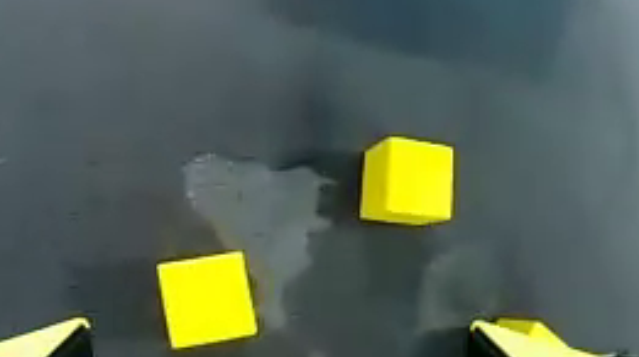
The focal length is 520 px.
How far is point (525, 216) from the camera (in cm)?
24.0
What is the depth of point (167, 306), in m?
0.169
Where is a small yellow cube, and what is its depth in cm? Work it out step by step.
Location: (209, 304)
Endpoints: (165, 307), (247, 293)
Apparent span = √((247 − 165)² + (307 − 293)²) = 83 px
Real span ≈ 2.9 cm
Depth = focal length × real span ÷ apparent span = 520 × 2.9 ÷ 83 = 18.2 cm
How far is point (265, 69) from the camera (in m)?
0.230
